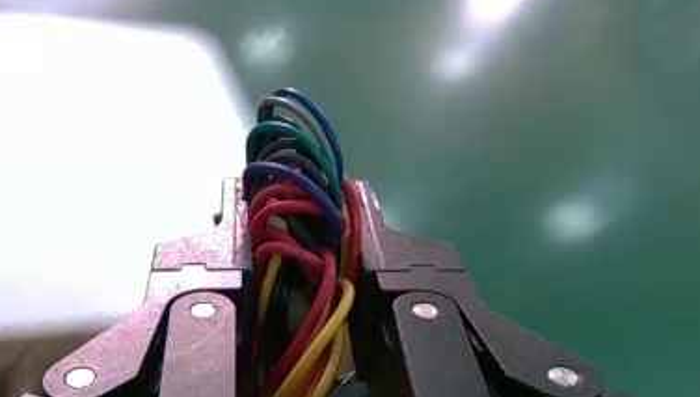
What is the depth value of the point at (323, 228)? 5.5in.
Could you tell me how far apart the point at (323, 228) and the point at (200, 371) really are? 1.9in.
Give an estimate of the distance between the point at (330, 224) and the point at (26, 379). 12.8in.
